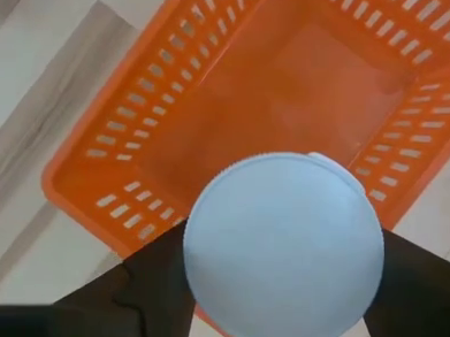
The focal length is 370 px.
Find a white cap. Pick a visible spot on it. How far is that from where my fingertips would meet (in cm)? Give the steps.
Where the fingertips would meet: pixel (273, 230), depth ≈ 10.9 cm
White cap: pixel (284, 238), depth ≈ 7.9 cm
Ahead = object depth − fingertip depth = 7.9 − 10.9 = -3.0 cm
Right of the fingertips ≈ 0.0 cm
Down from the fingertips ≈ -0.3 cm
Distance = √(ahead² + right² + down²) = √((-3.0)² + 0.0² + (-0.3)²) = 3.0 cm
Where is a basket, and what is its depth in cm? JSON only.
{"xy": [345, 59], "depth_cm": 18.3}
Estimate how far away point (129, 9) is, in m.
0.19
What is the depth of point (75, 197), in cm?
14.0
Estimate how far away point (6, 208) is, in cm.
19.7
